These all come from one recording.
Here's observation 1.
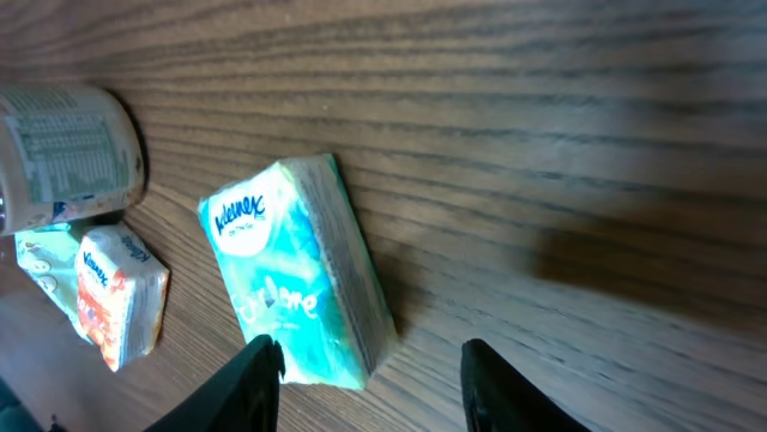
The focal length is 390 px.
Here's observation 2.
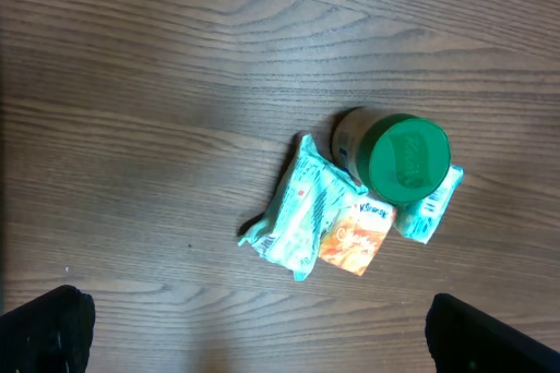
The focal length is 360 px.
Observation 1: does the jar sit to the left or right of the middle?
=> left
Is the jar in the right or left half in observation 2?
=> right
